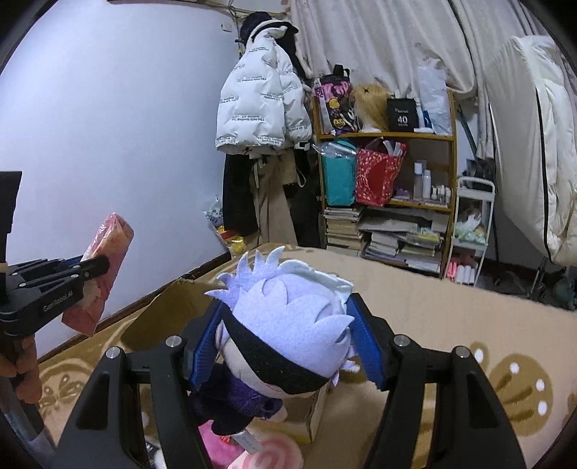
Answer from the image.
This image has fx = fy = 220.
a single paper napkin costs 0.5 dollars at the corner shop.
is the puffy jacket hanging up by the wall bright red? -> no, the puffy jacket hanging there is white.
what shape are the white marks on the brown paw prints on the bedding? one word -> oval
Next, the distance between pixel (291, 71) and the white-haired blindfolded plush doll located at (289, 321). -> 118.2 centimetres
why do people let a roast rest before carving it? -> resting helps the meat hold on to its juices when it's cut.
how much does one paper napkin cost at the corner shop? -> one paper napkin costs 0.5 dollars.
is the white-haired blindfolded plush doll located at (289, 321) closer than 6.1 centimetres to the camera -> no
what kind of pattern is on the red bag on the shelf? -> it has a small, light-coloured print scattered over the red.
